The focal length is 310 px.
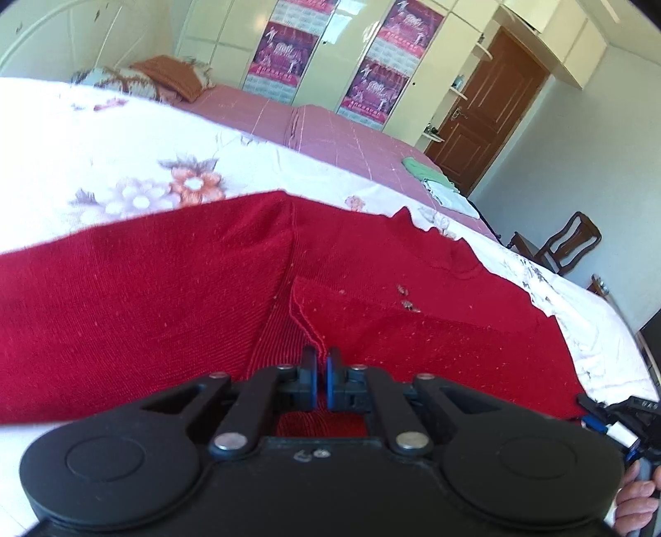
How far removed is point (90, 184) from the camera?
0.194 m

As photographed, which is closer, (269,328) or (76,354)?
(76,354)

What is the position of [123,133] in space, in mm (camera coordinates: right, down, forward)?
(-213, -160, 252)

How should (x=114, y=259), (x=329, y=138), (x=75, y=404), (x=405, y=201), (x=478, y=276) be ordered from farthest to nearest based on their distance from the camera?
(x=329, y=138)
(x=405, y=201)
(x=478, y=276)
(x=114, y=259)
(x=75, y=404)

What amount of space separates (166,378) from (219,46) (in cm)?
237.3

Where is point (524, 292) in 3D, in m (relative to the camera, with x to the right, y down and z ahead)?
(0.300, 0.015, 0.382)

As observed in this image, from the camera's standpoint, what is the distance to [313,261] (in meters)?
0.244

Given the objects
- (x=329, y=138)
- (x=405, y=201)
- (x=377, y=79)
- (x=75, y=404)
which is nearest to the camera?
(x=75, y=404)

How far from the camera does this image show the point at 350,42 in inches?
67.57

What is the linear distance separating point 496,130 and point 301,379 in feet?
11.837

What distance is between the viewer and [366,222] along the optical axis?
0.320 metres

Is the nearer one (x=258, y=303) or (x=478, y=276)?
(x=258, y=303)

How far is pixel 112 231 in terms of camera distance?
0.180 metres

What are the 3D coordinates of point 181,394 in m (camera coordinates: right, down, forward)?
(-0.043, 0.035, 0.083)

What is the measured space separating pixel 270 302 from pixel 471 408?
14.7 cm

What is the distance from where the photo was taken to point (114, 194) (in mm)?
201

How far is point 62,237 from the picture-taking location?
15.6 centimetres

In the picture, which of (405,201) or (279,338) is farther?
(405,201)

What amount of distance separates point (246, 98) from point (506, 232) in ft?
9.009

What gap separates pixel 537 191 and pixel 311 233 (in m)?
3.176

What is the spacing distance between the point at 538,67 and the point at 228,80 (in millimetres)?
3127

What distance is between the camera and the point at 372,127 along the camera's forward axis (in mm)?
2227

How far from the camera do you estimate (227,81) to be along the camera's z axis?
1840mm
